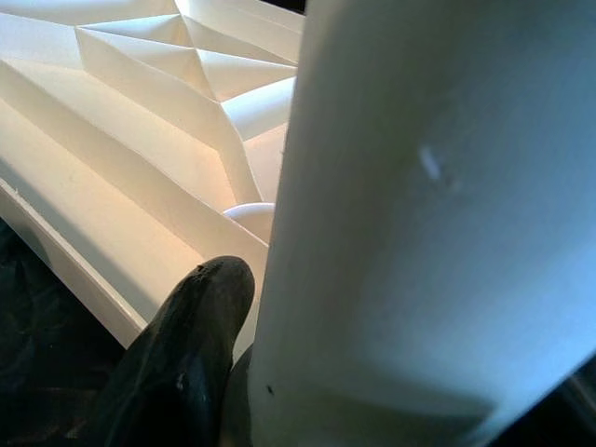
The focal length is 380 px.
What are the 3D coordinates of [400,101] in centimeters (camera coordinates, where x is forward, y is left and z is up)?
(4.8, -1.3, 1.5)

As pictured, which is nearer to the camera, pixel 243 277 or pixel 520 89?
pixel 520 89

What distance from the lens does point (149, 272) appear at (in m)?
0.153

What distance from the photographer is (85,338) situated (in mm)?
143

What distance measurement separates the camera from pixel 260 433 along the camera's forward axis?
63 mm

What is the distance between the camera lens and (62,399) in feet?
0.421

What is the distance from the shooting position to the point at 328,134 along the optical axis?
2.06 inches

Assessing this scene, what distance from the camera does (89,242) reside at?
0.525 feet

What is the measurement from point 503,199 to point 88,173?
0.194 metres

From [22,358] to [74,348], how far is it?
16mm

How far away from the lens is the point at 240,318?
0.081 meters

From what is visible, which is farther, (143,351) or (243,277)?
(243,277)

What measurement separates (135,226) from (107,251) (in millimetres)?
17

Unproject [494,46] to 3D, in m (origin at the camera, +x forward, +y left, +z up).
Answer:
(0.044, -0.023, 0.020)

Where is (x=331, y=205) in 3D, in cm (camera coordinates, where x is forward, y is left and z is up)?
(5.4, -0.5, 0.2)

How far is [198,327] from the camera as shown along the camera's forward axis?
6.4 centimetres

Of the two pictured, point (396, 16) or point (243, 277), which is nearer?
point (396, 16)

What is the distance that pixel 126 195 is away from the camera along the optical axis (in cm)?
18.2

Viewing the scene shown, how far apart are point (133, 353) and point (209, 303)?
15 millimetres

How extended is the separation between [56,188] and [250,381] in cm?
16.0
